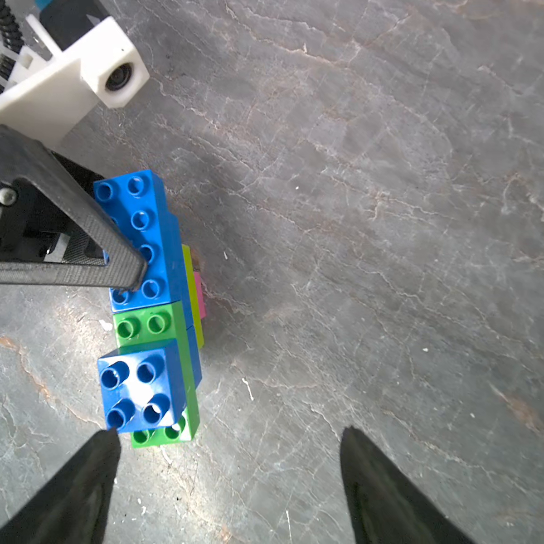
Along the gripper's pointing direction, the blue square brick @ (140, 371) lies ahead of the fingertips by 1.5 inches.
